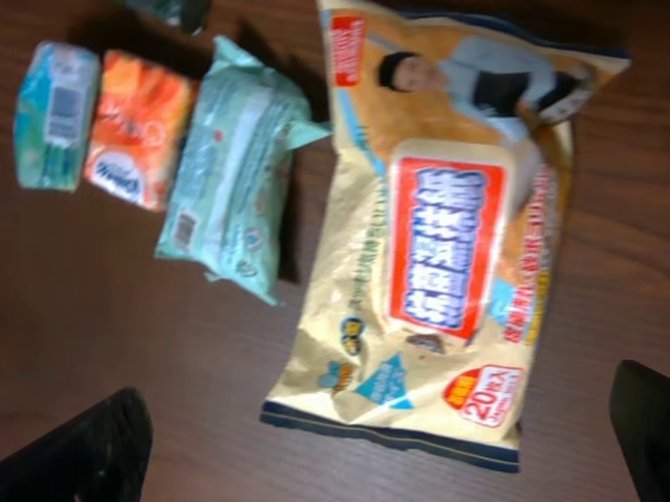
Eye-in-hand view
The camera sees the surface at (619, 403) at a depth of eight centimetres.
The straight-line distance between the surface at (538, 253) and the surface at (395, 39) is ten centimetres.
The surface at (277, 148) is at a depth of twenty-two centimetres.
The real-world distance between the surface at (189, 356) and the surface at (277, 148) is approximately fifteen centimetres.
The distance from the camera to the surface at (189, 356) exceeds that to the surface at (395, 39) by twelve centimetres.
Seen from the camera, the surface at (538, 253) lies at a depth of eighteen centimetres.
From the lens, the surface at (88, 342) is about thirty-two centimetres away.
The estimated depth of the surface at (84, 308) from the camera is thirty-one centimetres.
